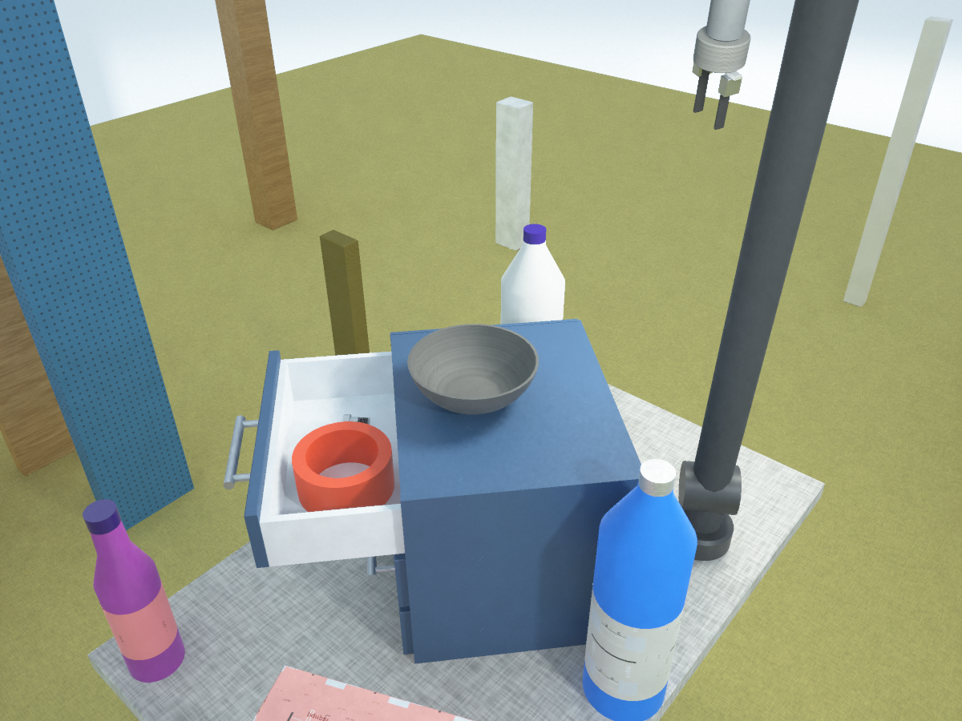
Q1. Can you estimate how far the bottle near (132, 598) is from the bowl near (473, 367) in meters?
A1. about 0.420 m

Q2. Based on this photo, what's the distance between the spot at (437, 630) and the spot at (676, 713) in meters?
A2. about 1.127 m

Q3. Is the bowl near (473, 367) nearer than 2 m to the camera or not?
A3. yes

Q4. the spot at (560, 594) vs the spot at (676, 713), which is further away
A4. the spot at (676, 713)

